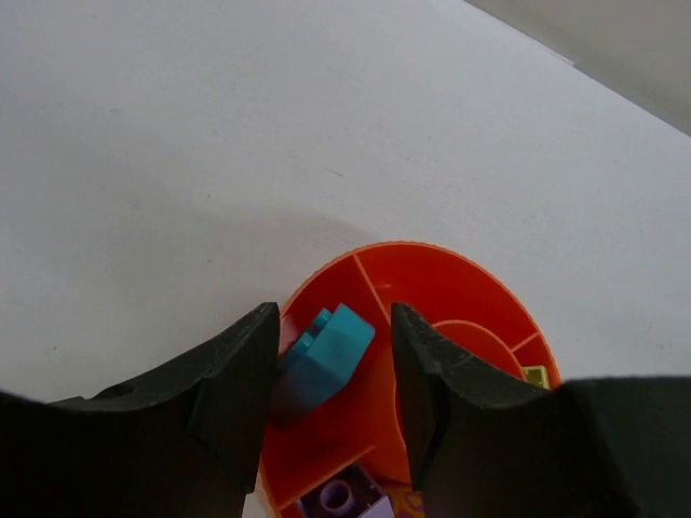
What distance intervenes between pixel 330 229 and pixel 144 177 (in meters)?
0.122

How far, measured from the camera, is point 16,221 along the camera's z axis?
0.225 metres

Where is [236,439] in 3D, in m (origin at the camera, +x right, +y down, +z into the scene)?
(-0.026, 0.040, 0.097)

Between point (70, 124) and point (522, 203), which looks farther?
point (522, 203)

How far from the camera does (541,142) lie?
0.410 metres

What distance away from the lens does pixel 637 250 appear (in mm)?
409

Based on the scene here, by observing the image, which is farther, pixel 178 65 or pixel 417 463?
pixel 178 65

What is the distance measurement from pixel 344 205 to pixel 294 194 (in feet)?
0.123

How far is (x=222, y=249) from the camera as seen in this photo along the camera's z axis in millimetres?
261

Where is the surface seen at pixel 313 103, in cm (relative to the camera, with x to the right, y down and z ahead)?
(-2.7, -12.5, 32.5)

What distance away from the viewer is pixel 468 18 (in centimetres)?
43.6

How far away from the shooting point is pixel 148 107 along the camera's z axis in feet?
0.900

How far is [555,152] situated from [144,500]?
44.7cm

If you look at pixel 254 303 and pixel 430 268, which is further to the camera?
pixel 254 303

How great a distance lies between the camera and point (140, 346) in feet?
0.744

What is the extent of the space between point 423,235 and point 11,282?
0.838 feet

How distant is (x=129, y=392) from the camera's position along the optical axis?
0.073m

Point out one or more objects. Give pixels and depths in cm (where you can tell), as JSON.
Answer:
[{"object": "teal brick", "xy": [330, 351], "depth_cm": 15.8}, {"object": "purple brick", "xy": [340, 499], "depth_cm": 16.0}, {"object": "yellow-green brick", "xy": [534, 377]}]
